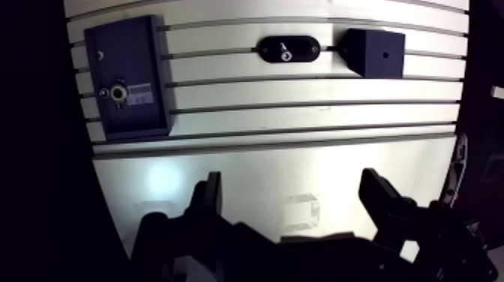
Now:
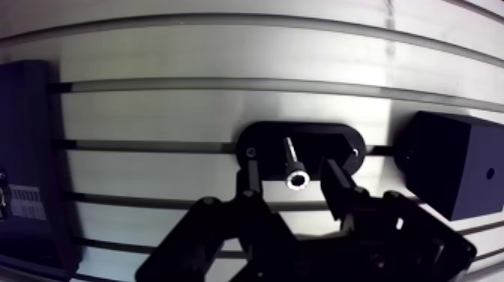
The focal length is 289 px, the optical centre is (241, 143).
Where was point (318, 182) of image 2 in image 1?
[299, 64]
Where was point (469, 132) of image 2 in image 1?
[365, 36]
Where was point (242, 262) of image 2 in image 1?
[264, 111]
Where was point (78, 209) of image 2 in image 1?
[174, 92]
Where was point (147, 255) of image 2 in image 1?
[214, 112]
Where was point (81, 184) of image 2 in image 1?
[176, 77]
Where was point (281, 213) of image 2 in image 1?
[282, 81]
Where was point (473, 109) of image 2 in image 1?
[388, 27]
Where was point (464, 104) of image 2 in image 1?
[379, 24]
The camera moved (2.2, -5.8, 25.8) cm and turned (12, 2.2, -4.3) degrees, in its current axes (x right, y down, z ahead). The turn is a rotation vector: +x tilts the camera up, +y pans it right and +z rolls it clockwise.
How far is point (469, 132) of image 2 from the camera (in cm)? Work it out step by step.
Same point in image 1: (365, 36)
Lens distortion: too large to triangulate
Depth ≈ 15.4 cm
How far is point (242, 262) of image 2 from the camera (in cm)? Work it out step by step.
Same point in image 1: (264, 111)
Lens distortion: too large to triangulate
Depth ≈ 25.1 cm
